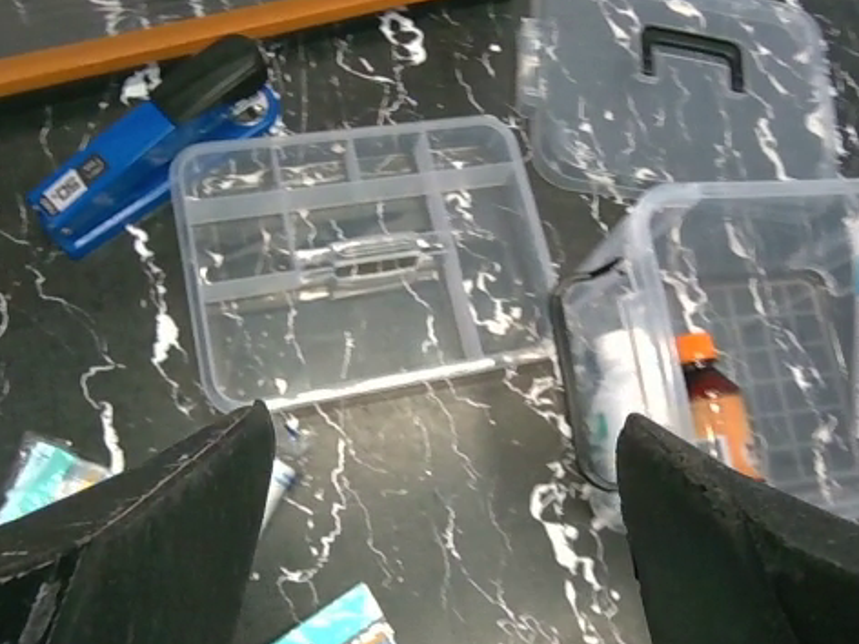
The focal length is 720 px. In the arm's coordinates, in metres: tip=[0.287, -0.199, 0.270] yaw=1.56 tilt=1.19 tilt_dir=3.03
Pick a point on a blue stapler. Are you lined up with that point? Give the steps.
Blue stapler: pixel (217, 95)
Spot straight below the gripper: (338, 513)
Error right in the image ~ -0.080 m
Error up in the image ~ 0.211 m
Image right, in the arm's axes = (cos(yaw), sin(yaw)) = (cos(1.56), sin(1.56)) = (0.011, 1.000)
Image up, in the arm's axes = (-sin(yaw), cos(yaw)) = (-1.000, 0.011)
Move = error right * image right + error up * image up = -0.080 * (0.011, 1.000) + 0.211 * (-1.000, 0.011) = (-0.212, -0.078) m
Target = tip + move = (0.287, -0.199) + (-0.212, -0.078) = (0.075, -0.277) m
Length of the move = sqrt((-0.212)**2 + (-0.078)**2) = 0.226 m
Lined up (within 0.02 m)? 0.226 >= 0.02, so no
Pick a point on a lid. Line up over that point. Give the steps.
Lid: pixel (654, 80)
Spot straight below the gripper: (338, 513)
Error right in the image ~ 0.205 m
Error up in the image ~ 0.302 m
Image right, in the arm's axes = (cos(yaw), sin(yaw)) = (cos(1.56), sin(1.56)) = (0.011, 1.000)
Image up, in the arm's axes = (-sin(yaw), cos(yaw)) = (-1.000, 0.011)
Move = error right * image right + error up * image up = 0.205 * (0.011, 1.000) + 0.302 * (-1.000, 0.011) = (-0.300, 0.208) m
Target = tip + move = (0.287, -0.199) + (-0.300, 0.208) = (-0.013, 0.009) m
Length of the move = sqrt((-0.300)**2 + 0.208**2) = 0.365 m
Lined up before the move (within 0.02 m)? 0.365 >= 0.02, so no
